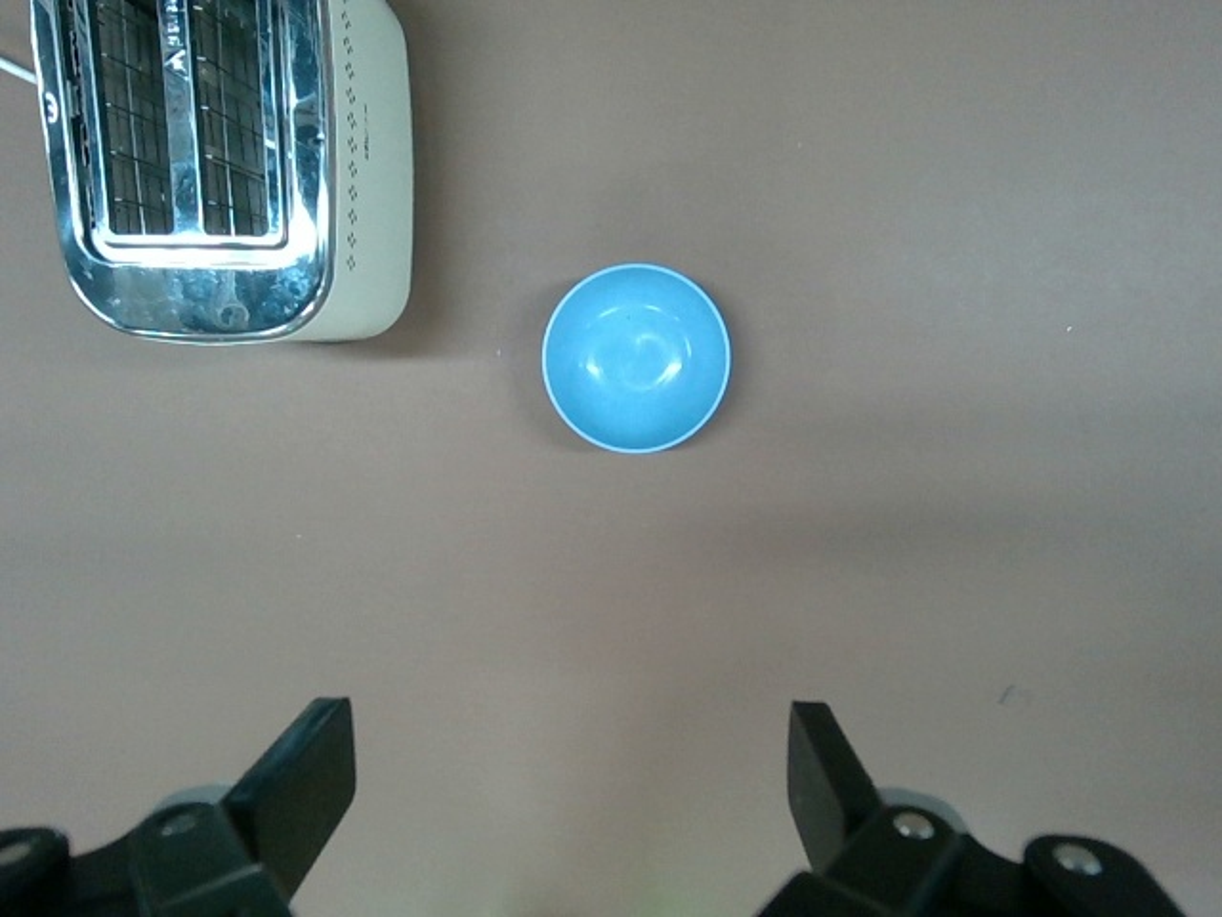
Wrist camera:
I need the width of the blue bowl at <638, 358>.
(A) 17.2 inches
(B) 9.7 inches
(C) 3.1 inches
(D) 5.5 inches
D
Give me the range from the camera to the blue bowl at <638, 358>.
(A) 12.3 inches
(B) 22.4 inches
B
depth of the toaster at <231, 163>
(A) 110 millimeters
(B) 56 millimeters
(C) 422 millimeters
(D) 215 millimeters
C
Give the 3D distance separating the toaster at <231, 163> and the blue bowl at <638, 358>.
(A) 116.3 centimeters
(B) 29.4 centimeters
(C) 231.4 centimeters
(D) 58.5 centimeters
B
